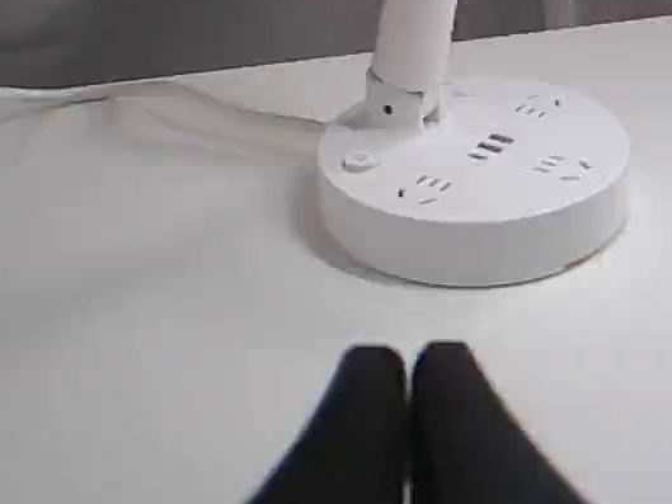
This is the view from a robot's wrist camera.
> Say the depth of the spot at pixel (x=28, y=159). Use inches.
Somewhere near 24.0 inches.
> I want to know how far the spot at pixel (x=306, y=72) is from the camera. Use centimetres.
Estimated at 67.7 centimetres.
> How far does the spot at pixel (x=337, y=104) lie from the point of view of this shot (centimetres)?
63.6 centimetres.
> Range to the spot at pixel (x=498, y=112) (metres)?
0.547 metres, roughly.
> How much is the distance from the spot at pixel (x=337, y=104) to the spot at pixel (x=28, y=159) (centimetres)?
That's roughly 16.7 centimetres.
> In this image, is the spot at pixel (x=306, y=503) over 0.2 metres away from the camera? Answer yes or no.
no
